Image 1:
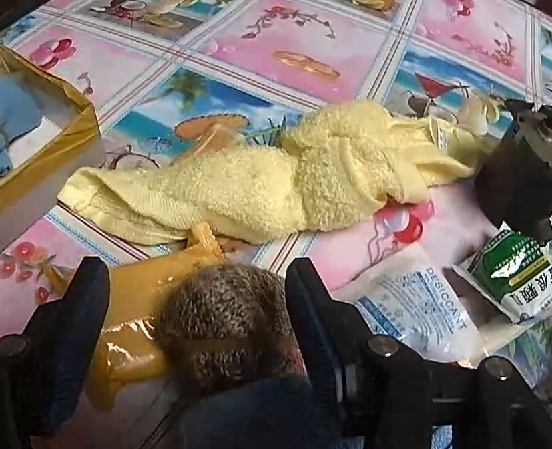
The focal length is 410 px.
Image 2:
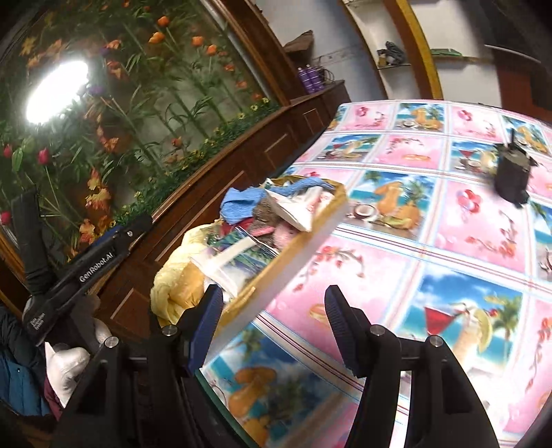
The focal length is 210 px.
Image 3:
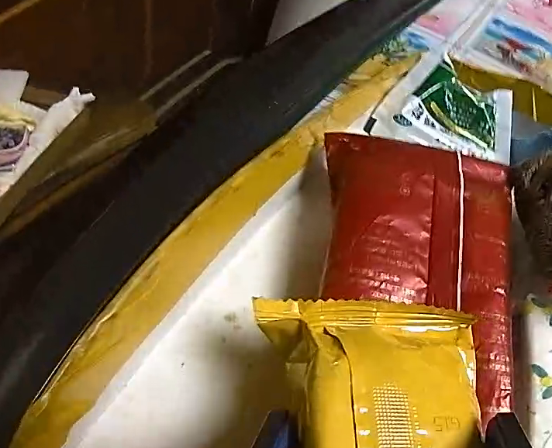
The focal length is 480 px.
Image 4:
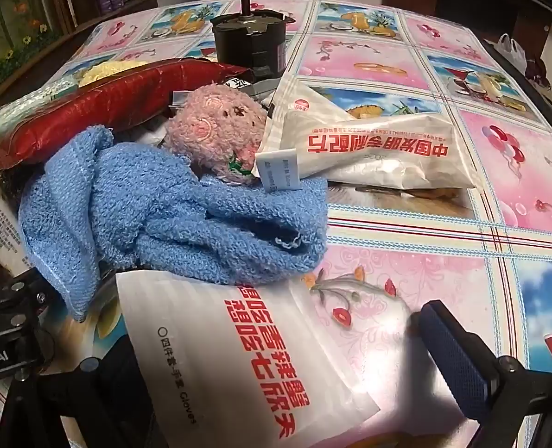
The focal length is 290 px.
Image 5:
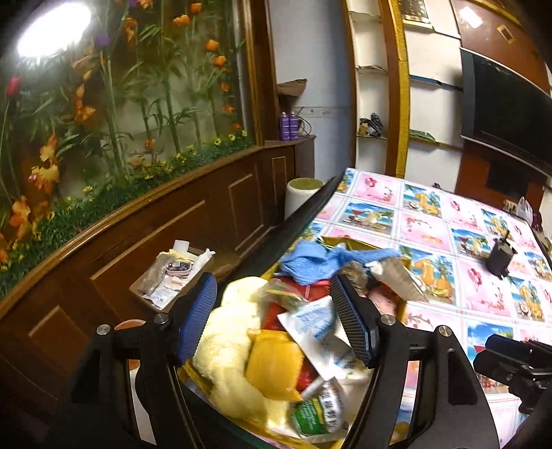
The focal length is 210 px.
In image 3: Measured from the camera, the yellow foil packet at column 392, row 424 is 9.8 cm away.
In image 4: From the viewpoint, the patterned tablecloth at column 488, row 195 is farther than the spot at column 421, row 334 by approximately 3.9 cm.
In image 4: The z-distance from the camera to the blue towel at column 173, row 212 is 9.9 cm.
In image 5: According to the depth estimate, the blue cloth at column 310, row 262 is 27.0 cm from the camera.
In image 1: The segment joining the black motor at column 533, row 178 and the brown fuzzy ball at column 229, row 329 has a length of 17.8 cm.
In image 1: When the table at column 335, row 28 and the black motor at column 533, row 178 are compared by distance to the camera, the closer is the black motor.
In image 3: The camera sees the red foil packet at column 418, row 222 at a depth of 16.0 cm.
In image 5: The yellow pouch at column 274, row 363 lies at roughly 16.8 cm from the camera.
